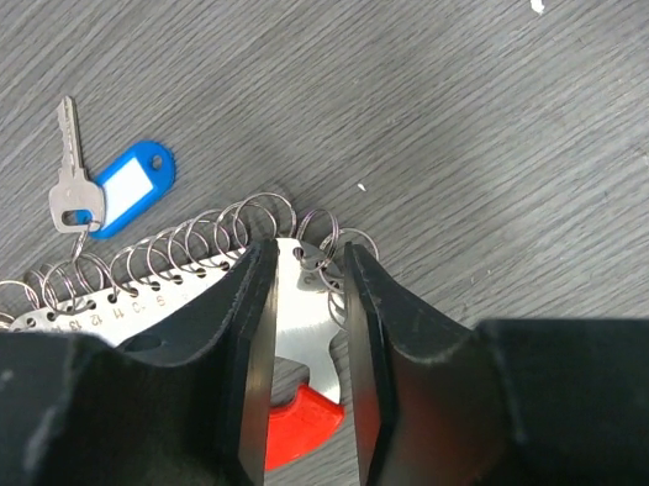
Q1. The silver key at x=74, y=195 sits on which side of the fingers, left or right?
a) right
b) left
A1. b)

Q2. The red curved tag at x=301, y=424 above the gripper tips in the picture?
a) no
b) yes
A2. a)

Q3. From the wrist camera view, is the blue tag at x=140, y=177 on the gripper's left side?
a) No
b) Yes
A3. b)

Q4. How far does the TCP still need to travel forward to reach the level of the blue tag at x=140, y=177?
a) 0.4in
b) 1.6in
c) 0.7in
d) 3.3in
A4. b)

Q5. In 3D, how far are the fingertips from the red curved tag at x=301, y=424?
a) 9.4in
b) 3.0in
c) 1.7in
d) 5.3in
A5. b)

